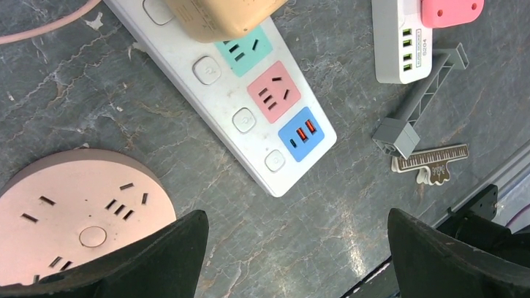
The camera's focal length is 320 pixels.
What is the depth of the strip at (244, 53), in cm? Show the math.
True size: about 8.0 cm
Edge pixels: (188, 102), (275, 26)
Size in the image = sqrt((275 - 188)^2 + (102 - 26)^2) = 116 px
Distance from the camera = focal length * true size / size in the image = 320 * 8.0 / 116 = 22.1 cm
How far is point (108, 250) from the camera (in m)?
0.202
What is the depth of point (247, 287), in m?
0.310
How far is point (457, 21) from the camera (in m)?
0.285
